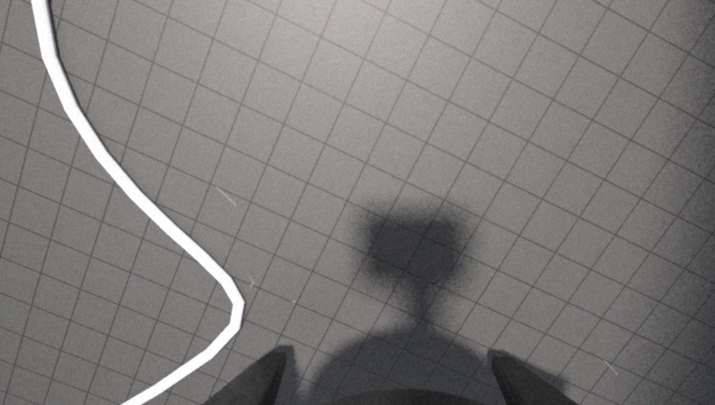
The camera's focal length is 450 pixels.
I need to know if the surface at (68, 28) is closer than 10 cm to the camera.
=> No
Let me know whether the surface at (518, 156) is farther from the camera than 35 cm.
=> No
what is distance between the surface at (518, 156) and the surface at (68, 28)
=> Around 16 cm, point to point.
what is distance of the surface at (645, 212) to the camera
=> 17 cm or so.
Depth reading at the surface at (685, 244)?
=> It's about 17 cm away.
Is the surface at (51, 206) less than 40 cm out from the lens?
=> Yes
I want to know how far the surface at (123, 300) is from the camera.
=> Approximately 19 cm.
